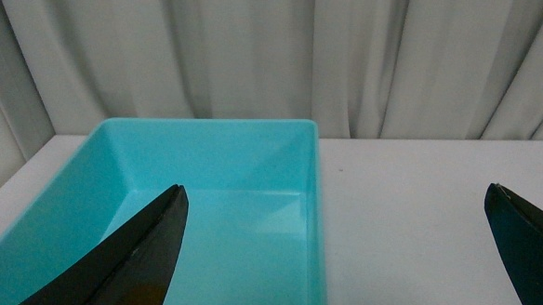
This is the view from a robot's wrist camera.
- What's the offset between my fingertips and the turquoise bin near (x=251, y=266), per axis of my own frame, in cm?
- left 5.4 centimetres; down 24.9 centimetres; forward 16.3 centimetres
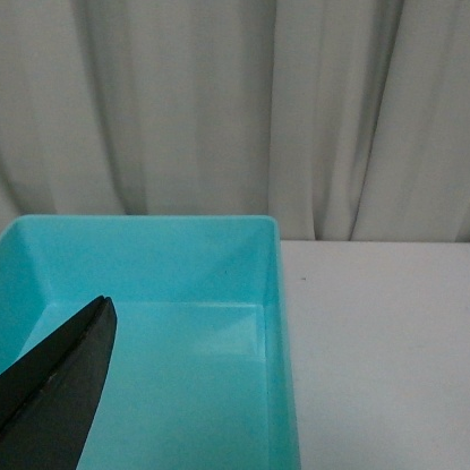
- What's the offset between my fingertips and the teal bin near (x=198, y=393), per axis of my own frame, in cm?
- left 5.1 centimetres; down 25.0 centimetres; forward 16.6 centimetres
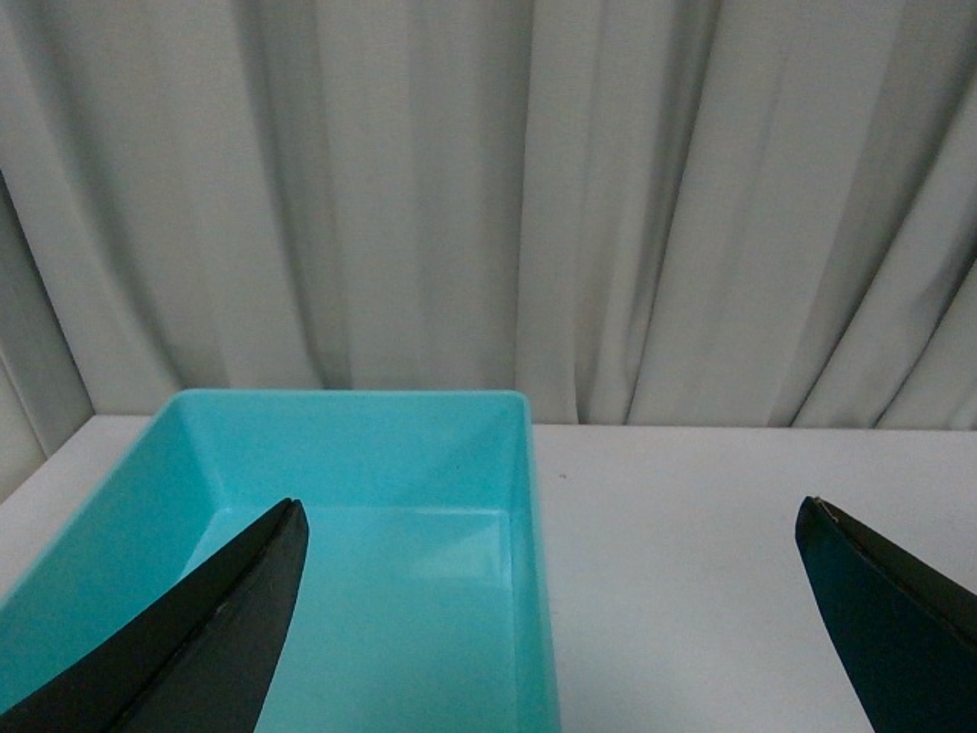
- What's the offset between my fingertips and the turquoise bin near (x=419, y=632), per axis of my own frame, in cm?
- left 5.0 centimetres; down 25.0 centimetres; forward 16.3 centimetres
